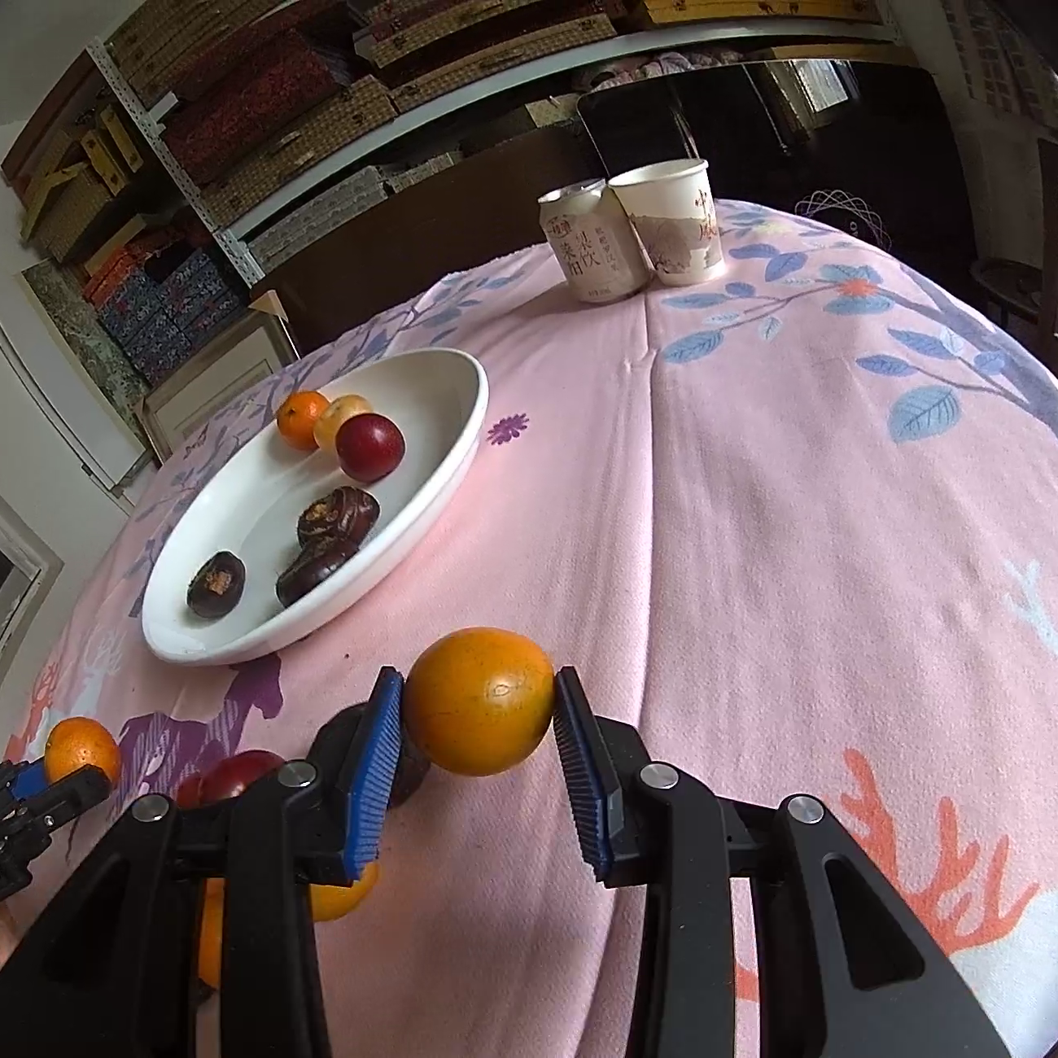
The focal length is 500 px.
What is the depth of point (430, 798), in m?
0.15
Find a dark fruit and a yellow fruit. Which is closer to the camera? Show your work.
Dark fruit: pixel (216, 585), depth ≈ 25.3 cm
Yellow fruit: pixel (478, 692), depth ≈ 10.6 cm
Comparison: 10.6 < 25.3
Closer: yellow fruit
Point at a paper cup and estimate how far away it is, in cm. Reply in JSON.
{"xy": [669, 196], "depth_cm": 24.3}
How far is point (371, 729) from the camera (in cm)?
9.1
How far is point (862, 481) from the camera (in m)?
0.14
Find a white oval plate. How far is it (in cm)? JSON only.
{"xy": [248, 509], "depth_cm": 34.9}
